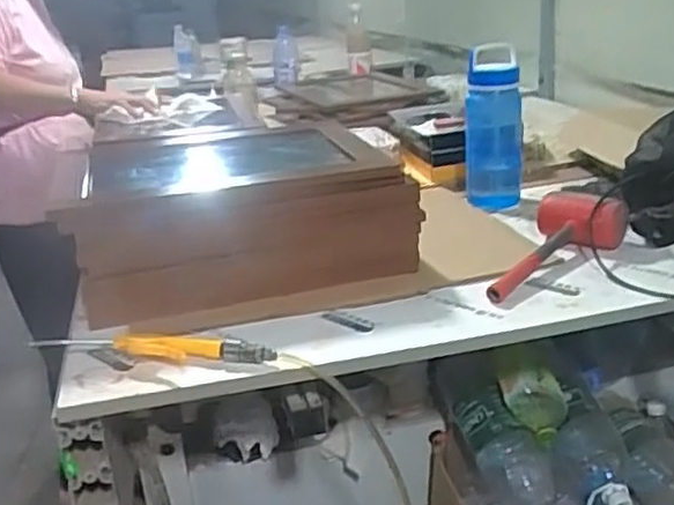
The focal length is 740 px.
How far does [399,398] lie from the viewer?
130.5 centimetres

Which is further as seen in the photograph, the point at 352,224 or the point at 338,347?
the point at 352,224

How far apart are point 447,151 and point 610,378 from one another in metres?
0.532

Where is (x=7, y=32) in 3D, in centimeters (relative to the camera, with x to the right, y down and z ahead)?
(-88.9, -59.3, 203.4)

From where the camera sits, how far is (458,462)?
4.284ft

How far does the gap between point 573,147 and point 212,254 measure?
84.7 centimetres

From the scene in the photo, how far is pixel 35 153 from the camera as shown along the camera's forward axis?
1898 mm

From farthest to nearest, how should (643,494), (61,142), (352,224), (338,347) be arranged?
1. (61,142)
2. (643,494)
3. (352,224)
4. (338,347)

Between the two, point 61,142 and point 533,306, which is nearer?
point 533,306

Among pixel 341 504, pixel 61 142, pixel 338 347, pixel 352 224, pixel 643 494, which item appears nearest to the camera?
pixel 338 347

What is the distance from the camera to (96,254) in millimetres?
1016

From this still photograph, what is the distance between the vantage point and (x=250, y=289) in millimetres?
1057

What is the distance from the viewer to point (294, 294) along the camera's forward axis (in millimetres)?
1044

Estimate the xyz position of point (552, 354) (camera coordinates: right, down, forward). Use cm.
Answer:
(38.8, 18.4, 132.5)

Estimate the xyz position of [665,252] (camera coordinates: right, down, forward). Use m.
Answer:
(0.492, 0.000, 1.094)

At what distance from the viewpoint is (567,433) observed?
1.218 m

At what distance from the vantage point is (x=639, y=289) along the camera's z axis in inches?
39.97

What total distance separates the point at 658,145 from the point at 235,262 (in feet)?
2.172

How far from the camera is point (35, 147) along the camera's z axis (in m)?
1.887

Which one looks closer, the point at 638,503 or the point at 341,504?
the point at 638,503

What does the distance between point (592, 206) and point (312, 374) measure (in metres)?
0.509

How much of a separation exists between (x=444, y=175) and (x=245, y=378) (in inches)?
27.60

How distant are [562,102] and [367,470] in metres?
1.213
